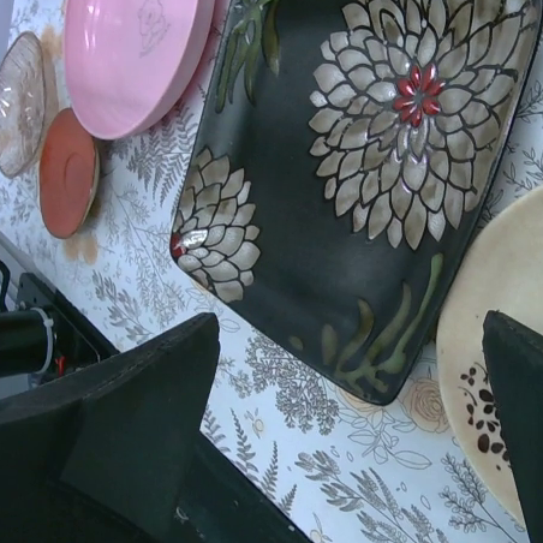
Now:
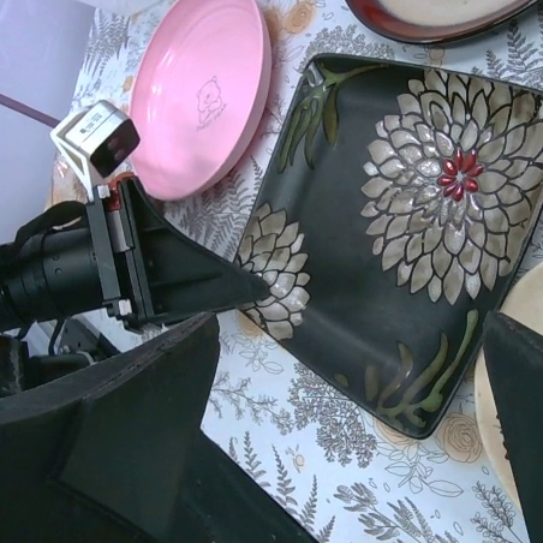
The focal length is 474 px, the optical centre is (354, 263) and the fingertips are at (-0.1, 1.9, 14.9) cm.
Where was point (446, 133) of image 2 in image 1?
[400, 47]
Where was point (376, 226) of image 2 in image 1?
[327, 165]
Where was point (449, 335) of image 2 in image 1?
[412, 286]
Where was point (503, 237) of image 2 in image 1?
[469, 164]
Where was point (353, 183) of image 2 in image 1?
[300, 117]
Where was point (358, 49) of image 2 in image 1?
out of view
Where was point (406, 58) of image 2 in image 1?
out of view
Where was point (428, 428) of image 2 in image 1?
[391, 392]
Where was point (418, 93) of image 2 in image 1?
[366, 0]
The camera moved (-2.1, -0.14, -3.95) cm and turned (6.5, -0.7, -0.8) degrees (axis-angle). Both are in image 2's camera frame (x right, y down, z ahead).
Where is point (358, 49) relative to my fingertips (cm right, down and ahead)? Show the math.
Same point in image 1: out of view, so can't triangulate
Estimated depth ≈ 33.5 cm
Right of the camera = (x - centre x) × depth / focal length = (358 - 354) × 33.5 / 474 = 0.3 cm
Down from the camera = (y - centre y) × depth / focal length = (49 - 263) × 33.5 / 474 = -15.1 cm
Offset = (right, down, depth) - fingertips = (0.3, -15.1, 33.5) - (-0.1, 1.9, 14.9) = (0.4, -17.0, 18.6) cm
Between the fingers? no
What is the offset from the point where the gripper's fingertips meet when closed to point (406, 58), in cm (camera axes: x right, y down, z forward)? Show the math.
Same point in image 1: out of view, so can't triangulate
Estimated depth ≈ 30.9 cm
Right of the camera = (x - centre x) × depth / focal length = (406 - 354) × 30.9 / 474 = 3.4 cm
Down from the camera = (y - centre y) × depth / focal length = (58 - 263) × 30.9 / 474 = -13.4 cm
Offset = (right, down, depth) - fingertips = (3.4, -13.4, 30.9) - (-0.1, 1.9, 14.9) = (3.5, -15.3, 16.0) cm
Between the fingers? no
